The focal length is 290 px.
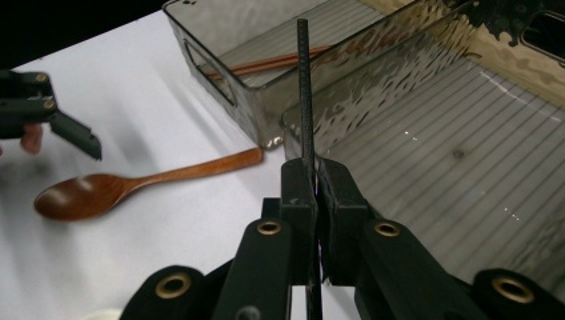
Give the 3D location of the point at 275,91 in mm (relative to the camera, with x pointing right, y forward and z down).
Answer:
(-5, 206, -49)

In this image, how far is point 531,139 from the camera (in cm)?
24.5

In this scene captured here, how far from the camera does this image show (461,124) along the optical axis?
260mm

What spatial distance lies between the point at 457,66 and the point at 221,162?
26.2 centimetres

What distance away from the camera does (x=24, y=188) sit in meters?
0.258

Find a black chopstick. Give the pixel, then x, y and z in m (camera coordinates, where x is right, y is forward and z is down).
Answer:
[304, 86], at (0.009, 0.118, -0.030)

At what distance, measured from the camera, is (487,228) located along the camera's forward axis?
20.6 centimetres

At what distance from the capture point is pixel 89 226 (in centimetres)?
23.4

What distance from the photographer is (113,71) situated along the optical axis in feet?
1.121

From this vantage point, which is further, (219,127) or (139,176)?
(219,127)

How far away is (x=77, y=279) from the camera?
211mm

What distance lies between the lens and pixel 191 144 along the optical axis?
0.273m

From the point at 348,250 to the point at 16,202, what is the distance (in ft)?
1.007

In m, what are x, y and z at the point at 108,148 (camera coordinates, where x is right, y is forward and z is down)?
(-0.167, 0.277, -0.011)

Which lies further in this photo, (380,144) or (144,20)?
(144,20)

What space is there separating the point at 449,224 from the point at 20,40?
531mm

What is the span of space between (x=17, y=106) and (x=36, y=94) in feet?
0.076

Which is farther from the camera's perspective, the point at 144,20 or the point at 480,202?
the point at 144,20
